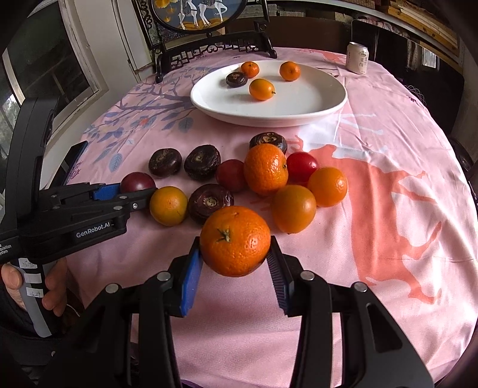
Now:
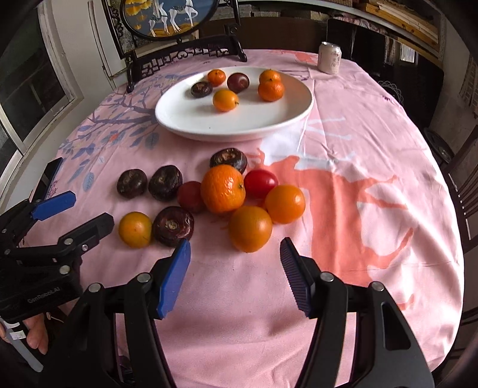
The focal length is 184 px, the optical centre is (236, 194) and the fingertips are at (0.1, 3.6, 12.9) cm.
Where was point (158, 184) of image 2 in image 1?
[196, 162]
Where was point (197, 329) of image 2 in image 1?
[230, 315]
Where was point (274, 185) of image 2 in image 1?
[316, 168]
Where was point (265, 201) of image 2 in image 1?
[308, 183]
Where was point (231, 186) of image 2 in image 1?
[277, 164]
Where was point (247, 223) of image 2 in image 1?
[293, 201]
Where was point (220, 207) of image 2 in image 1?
[264, 185]
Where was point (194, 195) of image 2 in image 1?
[235, 174]
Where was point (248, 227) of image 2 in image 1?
[293, 206]
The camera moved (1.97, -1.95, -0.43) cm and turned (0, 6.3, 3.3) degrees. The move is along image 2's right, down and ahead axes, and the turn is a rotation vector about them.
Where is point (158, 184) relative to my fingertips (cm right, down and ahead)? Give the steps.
Match in image 1: (196, 162)
Lens distortion: small
Without the rotation = (196, 162) rotated by (0, -6.3, -3.3) degrees = (172, 164)
Shift in y = 164 − 184 = -20 px
Pixels from centre = 164 − 194 = -30 px
Depth = (focal length × move down − pixels from centre × move ahead) ÷ shift = (184 × (-1.95) − (-30) × (-0.43)) ÷ (-20) = (-358.8 − 12.9) ÷ (-20) = -371.7 ÷ (-20) = 18.6 cm
Right of the camera ≈ -8.4 cm
Down from the camera ≈ -1.2 cm
Offset = (right, down, depth) − fingertips = (-8.4, -1.2, 18.6) − (0.1, 3.6, 12.9) = (-8.5, -4.8, 5.7) cm
Between the fingers? no
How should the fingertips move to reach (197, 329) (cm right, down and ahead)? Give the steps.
Match in image 1: (230, 315)
Lens distortion: too large to triangulate
Depth ≈ 11.5 cm
Right of the camera ≈ -3.1 cm
Down from the camera ≈ 10.7 cm
Offset = (right, down, depth) − fingertips = (-3.1, 10.7, 11.5) − (0.1, 3.6, 12.9) = (-3.2, 7.1, -1.4) cm
Between the fingers? no
